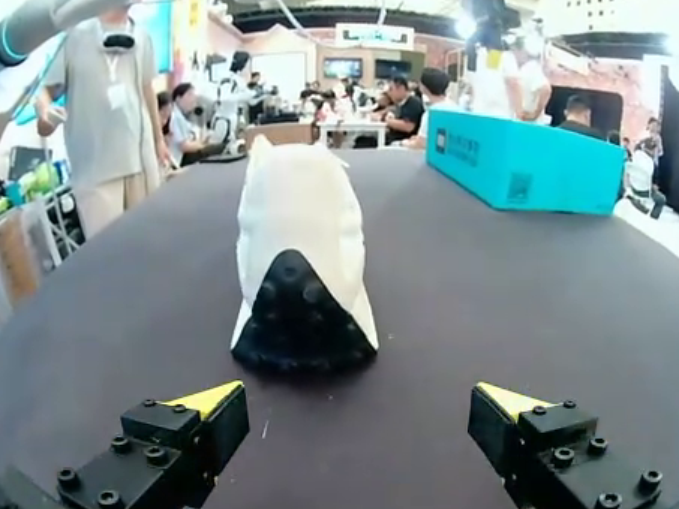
[request] How far is pixel <421, 445> from where the picture was taken? A rough figure will do.
[reply] 129 millimeters
[request] Camera distance of pixel <577, 466>? A rough figure will do.
[reply] 42 millimeters
[request] Please report the distance between the lens and pixel <287, 484>. A rough figure will do.
[reply] 113 millimeters
[request] What is the Euclidean distance between pixel <577, 466> and pixel <287, 484>? A rough figure will do.
[reply] 119 millimeters
[request] Looking at this photo, what's the depth of pixel <231, 484>? A rough figure will do.
[reply] 111 millimeters
